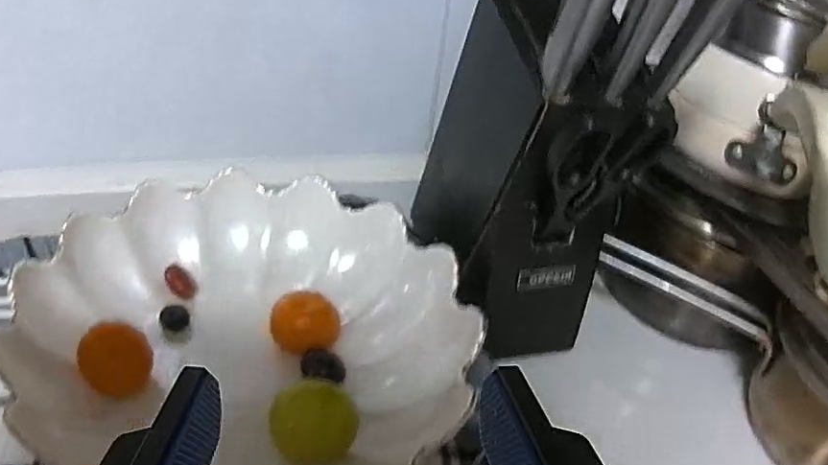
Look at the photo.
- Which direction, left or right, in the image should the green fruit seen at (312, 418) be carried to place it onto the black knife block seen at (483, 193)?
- right
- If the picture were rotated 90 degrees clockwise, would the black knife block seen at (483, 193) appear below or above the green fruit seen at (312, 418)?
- below
